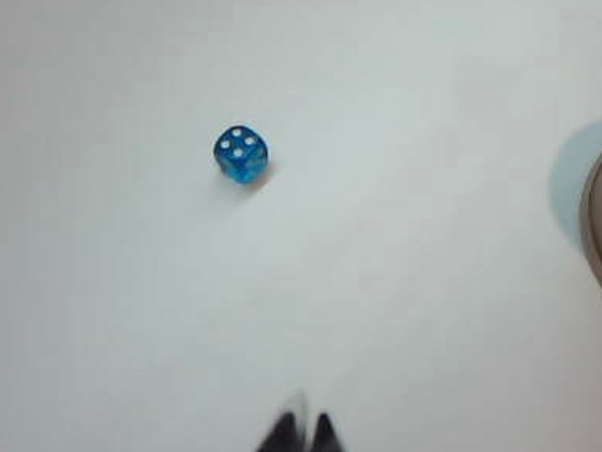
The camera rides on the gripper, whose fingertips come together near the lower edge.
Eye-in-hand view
distance gripper fingertips→the cup at (304, 419) (centimetres)? A rough figure will do. Answer in JSON.
=> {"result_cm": 8}
